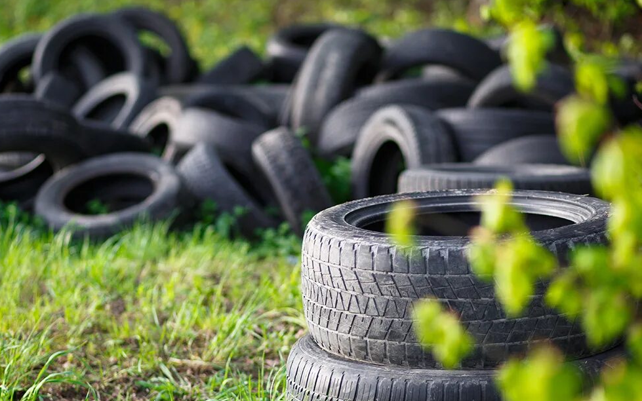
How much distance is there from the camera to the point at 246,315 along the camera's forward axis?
403 cm

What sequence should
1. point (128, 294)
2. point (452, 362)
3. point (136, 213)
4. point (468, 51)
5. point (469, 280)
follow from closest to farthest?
point (452, 362) → point (469, 280) → point (128, 294) → point (136, 213) → point (468, 51)

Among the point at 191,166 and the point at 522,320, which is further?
the point at 191,166

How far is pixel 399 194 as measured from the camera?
3.68 m

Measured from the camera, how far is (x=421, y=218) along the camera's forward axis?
12.1 feet

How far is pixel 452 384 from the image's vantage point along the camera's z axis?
2743 mm

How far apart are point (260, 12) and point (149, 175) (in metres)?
10.1

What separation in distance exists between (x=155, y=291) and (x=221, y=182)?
5.44 ft

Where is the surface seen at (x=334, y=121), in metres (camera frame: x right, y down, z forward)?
(0.10, -0.64, 6.96)

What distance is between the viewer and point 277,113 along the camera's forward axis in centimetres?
806

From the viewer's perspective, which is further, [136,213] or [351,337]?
[136,213]

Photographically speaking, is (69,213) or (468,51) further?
(468,51)

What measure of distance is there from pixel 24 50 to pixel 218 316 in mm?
5908

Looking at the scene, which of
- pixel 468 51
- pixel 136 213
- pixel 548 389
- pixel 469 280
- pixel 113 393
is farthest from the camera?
pixel 468 51

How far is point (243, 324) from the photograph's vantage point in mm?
4012

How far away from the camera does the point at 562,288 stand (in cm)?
129

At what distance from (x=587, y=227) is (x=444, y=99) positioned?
4.47m

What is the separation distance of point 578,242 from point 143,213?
3.35 metres

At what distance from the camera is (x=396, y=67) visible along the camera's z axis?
7975 mm

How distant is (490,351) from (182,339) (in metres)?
1.69

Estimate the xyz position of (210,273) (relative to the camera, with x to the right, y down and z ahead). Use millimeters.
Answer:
(-618, 408, 4815)

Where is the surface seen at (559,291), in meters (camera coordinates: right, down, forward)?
(0.35, 0.13, 1.29)

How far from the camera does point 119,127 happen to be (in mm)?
7531
